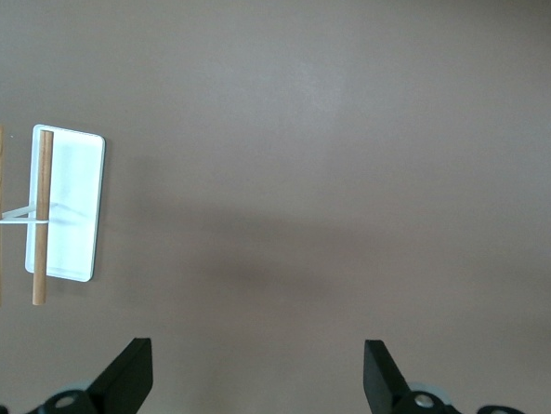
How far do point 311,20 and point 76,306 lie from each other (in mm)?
598

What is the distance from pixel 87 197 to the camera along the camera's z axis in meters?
0.57

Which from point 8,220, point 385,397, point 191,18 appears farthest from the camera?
point 191,18

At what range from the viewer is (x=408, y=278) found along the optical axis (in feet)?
1.95

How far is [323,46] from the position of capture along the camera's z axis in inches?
21.02

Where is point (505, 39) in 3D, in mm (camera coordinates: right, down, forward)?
(343, -249, 527)

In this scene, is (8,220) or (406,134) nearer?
(8,220)

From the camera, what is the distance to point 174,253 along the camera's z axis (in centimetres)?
59.4

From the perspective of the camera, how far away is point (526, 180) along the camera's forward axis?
22.12 inches

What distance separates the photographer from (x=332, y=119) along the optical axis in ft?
1.81

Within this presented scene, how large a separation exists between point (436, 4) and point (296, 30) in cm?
20.7

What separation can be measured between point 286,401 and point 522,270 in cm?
46.5

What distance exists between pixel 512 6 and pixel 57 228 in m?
0.77

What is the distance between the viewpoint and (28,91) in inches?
21.78

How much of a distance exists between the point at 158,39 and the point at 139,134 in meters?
0.14

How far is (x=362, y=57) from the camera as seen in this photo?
535 mm

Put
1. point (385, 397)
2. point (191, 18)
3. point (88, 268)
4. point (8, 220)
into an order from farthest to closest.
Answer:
point (88, 268), point (191, 18), point (8, 220), point (385, 397)

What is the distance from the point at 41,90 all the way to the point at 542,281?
0.86m

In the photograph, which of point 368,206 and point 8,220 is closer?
point 8,220

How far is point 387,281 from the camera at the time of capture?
0.59 meters

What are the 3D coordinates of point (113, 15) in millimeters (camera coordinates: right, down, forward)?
(-237, -281, 533)

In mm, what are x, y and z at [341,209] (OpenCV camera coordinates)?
(106, 5, 576)

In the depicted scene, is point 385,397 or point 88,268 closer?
point 385,397
